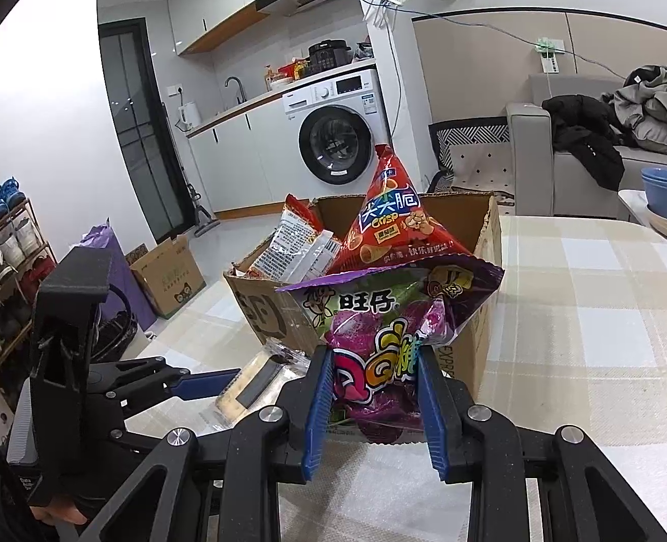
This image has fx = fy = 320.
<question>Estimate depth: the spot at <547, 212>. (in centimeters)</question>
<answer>The range from the camera to the spot at <547, 212> is 143.8 cm.</answer>
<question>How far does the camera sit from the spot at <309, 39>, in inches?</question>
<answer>The spot at <309, 39> sits 98.8 in from the camera.</answer>
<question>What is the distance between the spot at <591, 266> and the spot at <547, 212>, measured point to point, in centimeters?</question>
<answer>A straight line from the spot at <591, 266> to the spot at <547, 212> would be 146.9 cm long.</answer>
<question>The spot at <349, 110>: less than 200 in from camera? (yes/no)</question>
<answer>Yes</answer>
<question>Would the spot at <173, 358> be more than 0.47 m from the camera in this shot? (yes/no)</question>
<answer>No</answer>
